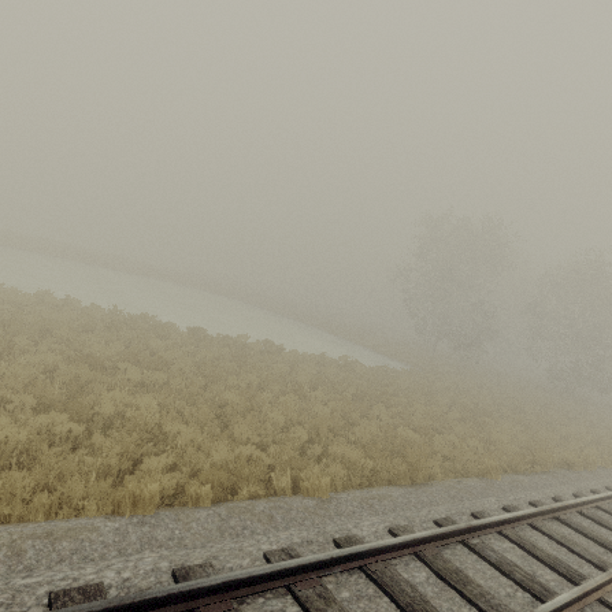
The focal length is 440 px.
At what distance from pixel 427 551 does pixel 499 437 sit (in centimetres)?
980

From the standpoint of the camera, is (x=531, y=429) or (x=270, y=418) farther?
(x=531, y=429)

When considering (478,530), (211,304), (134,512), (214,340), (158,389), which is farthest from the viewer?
(211,304)

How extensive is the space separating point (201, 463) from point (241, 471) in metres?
0.77

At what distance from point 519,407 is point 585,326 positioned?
2084 centimetres

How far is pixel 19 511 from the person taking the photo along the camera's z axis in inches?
231

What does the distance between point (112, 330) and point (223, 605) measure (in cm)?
1297

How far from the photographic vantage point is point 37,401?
8934 mm

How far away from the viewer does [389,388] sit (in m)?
18.4

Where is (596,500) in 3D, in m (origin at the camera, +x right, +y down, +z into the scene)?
(6.69, 4.43, 10.16)

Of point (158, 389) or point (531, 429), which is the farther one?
point (531, 429)

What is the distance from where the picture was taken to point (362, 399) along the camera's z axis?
16.2 m

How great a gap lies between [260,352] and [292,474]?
1023 centimetres

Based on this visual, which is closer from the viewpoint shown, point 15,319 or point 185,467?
point 185,467

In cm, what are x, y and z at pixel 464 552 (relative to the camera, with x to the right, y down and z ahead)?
(236, 359, 672)

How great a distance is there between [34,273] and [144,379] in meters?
21.9

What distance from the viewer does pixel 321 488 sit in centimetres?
768

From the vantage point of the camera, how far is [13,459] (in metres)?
7.48

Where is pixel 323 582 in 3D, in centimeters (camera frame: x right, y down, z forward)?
(22, 303, 520)

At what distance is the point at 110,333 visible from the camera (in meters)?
15.2

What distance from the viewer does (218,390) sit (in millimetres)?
12731

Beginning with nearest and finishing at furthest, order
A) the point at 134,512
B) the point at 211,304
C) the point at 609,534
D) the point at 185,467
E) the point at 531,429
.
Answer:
the point at 134,512 < the point at 185,467 < the point at 609,534 < the point at 531,429 < the point at 211,304

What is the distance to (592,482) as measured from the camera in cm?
1235
